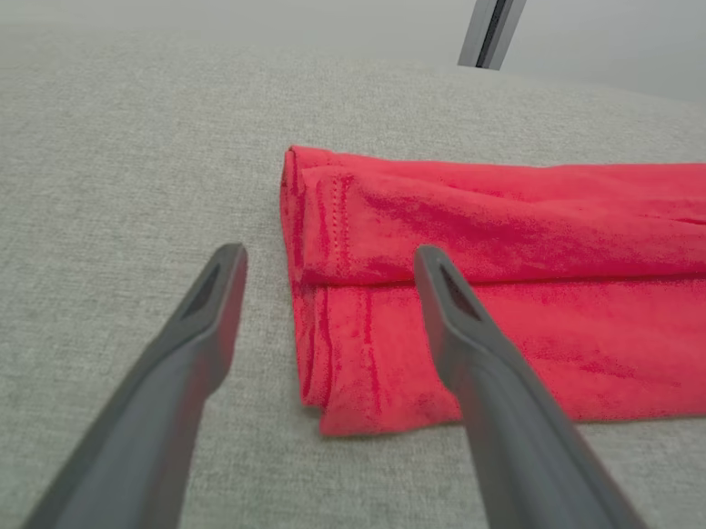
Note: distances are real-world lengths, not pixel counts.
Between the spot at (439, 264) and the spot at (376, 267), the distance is 0.06 meters.
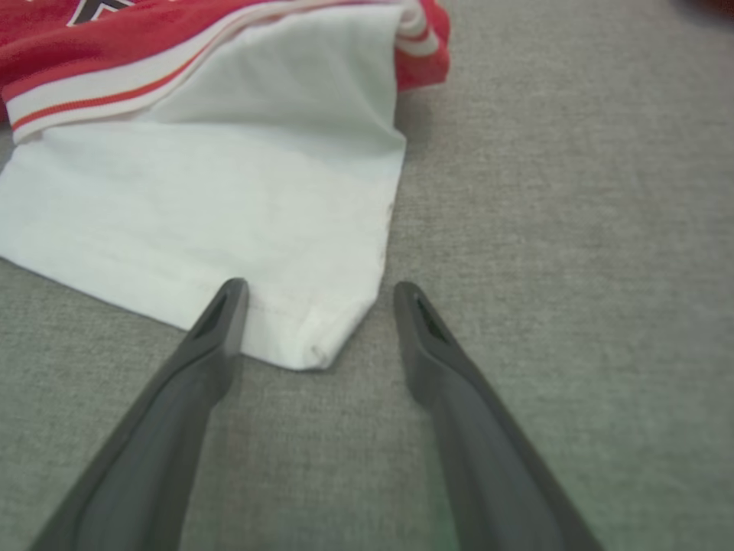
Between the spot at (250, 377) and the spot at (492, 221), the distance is 0.07 meters.
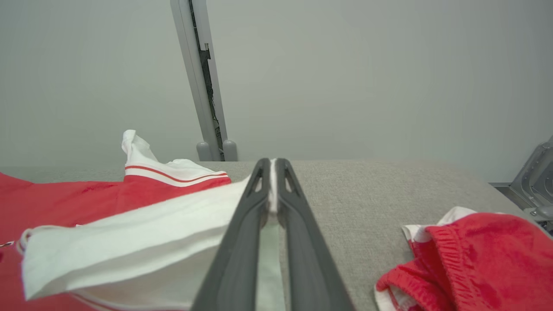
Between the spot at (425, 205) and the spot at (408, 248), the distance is 0.08 meters.
